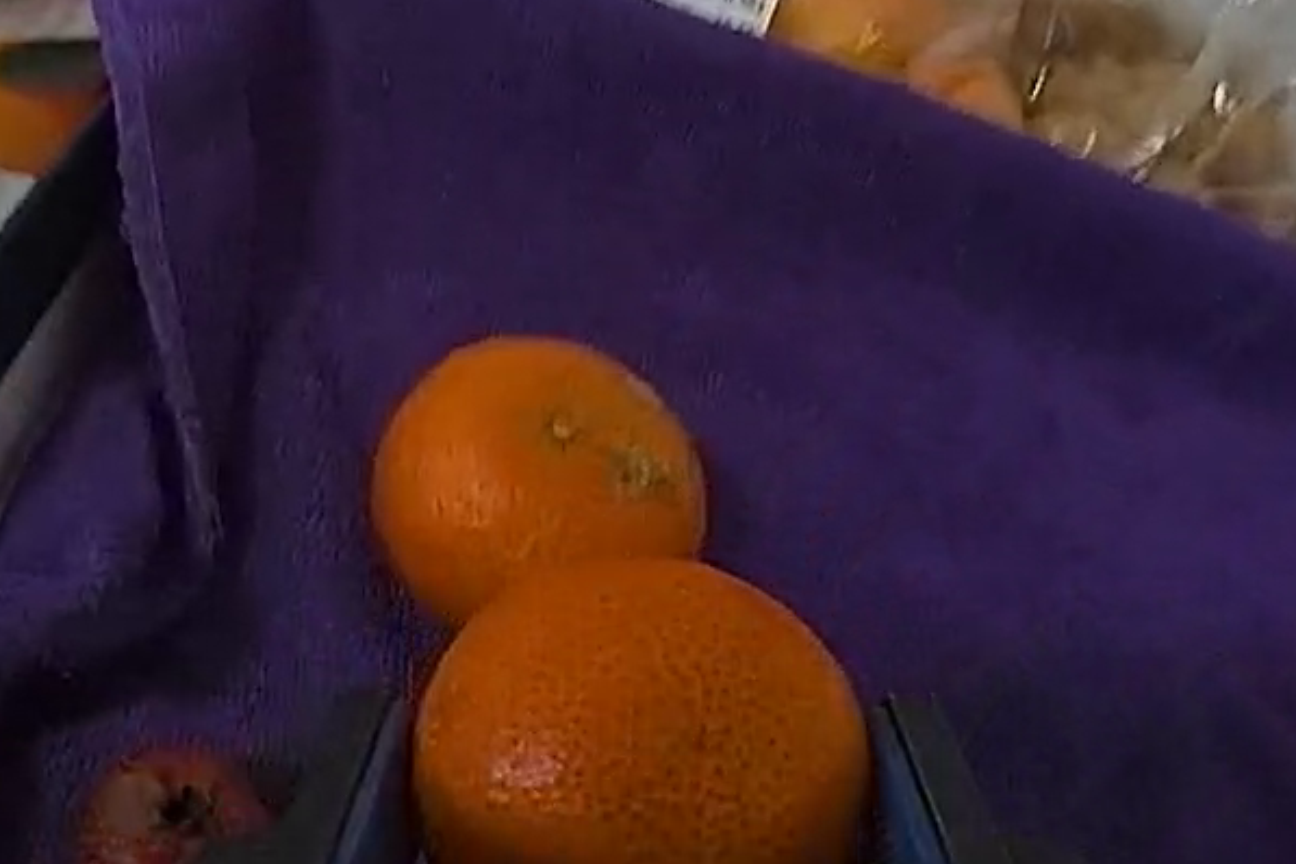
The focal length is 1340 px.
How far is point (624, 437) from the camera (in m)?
0.16
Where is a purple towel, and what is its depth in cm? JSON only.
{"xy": [1205, 530], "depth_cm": 22.1}
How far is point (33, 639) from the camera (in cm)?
12.4
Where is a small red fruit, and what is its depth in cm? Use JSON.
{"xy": [144, 826], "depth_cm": 12.0}
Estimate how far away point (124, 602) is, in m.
0.14
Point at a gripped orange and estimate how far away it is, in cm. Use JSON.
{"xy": [639, 745], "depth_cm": 10.2}
